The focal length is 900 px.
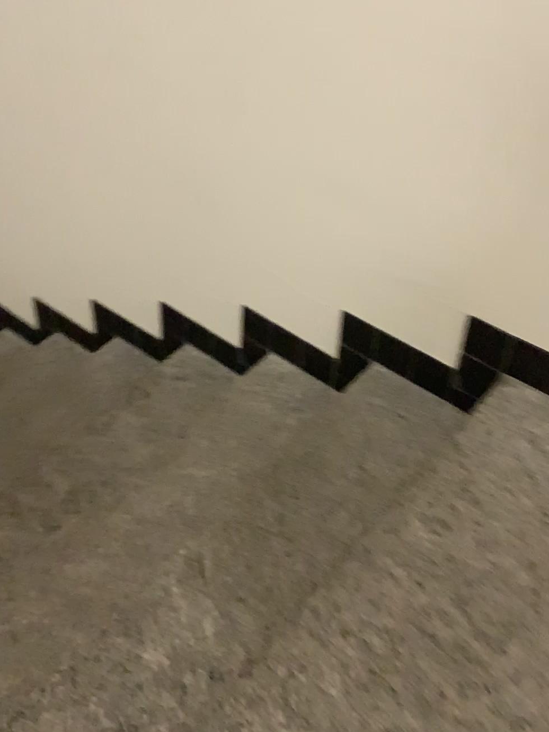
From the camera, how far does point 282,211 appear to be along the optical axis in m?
2.00

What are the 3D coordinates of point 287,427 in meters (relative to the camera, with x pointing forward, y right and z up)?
(2.07, 0.03, -0.14)

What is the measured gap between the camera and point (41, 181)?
2548mm

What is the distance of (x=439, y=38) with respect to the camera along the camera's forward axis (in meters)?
1.51

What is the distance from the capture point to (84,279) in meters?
2.70

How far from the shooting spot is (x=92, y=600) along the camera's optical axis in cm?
171

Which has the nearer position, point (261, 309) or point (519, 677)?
point (519, 677)

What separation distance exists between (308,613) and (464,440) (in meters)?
0.48

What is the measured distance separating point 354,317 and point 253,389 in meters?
0.36

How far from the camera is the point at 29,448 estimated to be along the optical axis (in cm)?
236

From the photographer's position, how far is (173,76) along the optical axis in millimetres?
1978

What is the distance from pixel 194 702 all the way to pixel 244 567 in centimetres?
27

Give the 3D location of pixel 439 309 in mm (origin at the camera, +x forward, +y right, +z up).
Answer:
(1863, 342, 118)

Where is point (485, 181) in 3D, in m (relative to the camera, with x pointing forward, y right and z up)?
(1.62, 0.39, 0.33)

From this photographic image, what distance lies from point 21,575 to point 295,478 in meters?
0.59

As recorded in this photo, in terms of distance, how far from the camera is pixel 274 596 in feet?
5.24

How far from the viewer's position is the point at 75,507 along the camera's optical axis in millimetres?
2037

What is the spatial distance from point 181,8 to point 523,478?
1.17 meters

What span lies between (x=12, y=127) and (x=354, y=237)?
1147mm
